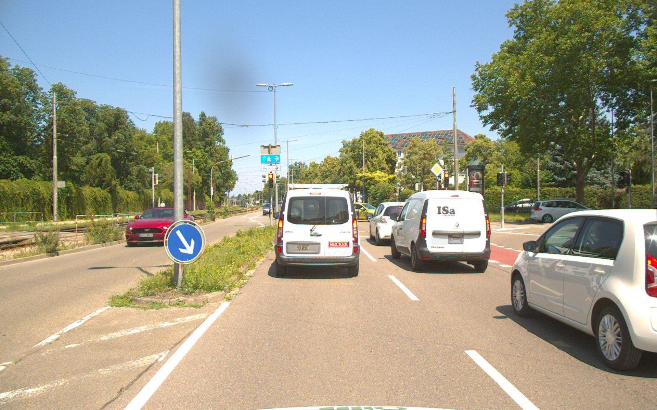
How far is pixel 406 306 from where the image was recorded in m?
8.09

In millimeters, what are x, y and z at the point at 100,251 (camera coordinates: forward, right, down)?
(18544, -7846, 1594)

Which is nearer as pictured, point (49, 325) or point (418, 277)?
point (49, 325)

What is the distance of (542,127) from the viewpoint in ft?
153

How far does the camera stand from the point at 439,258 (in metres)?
12.0

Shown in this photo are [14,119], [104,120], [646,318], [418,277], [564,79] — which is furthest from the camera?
[104,120]

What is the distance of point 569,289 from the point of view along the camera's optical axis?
20.3 ft

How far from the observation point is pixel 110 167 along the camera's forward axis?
61350 millimetres

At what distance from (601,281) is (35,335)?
20.5 ft

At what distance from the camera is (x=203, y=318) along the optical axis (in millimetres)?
7220

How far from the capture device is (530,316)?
747 centimetres

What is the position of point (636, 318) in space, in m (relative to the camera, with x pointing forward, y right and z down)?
(4.95, 2.71, 0.99)

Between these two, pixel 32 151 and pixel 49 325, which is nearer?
pixel 49 325

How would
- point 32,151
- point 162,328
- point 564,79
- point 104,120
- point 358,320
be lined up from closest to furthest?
1. point 162,328
2. point 358,320
3. point 564,79
4. point 32,151
5. point 104,120

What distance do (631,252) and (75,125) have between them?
50623 mm

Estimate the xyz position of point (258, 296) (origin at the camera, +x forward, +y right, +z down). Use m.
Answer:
(8.98, -1.23, 1.47)

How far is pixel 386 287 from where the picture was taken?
999cm

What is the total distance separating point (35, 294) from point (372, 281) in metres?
5.99

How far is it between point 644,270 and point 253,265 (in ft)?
29.4

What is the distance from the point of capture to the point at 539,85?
4384 centimetres

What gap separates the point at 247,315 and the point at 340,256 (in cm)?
394

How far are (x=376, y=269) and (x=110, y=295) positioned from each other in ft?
19.2

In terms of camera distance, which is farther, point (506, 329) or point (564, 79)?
point (564, 79)
